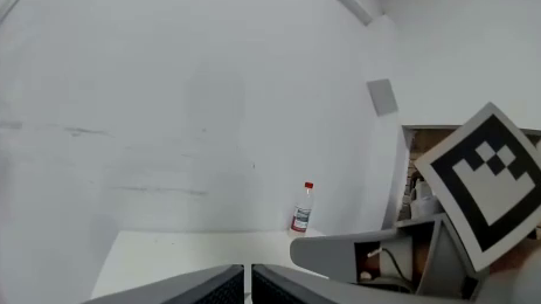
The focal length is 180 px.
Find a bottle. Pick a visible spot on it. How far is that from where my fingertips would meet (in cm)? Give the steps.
Where the fingertips would meet: at (259, 252), depth ≈ 11.0 cm
Bottle: at (299, 222), depth ≈ 64.4 cm
Forward = object depth - fingertip depth = 64.4 - 11.0 = 53.4 cm
Right of the fingertips ≈ 19.4 cm
Down from the fingertips ≈ 14.3 cm
Straight-line distance = √(forward² + right² + down²) = √(53.4² + 19.4² + 14.3²) = 58.6 cm
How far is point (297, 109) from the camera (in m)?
0.70
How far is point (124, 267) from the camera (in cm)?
32.6
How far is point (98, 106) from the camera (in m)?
0.41
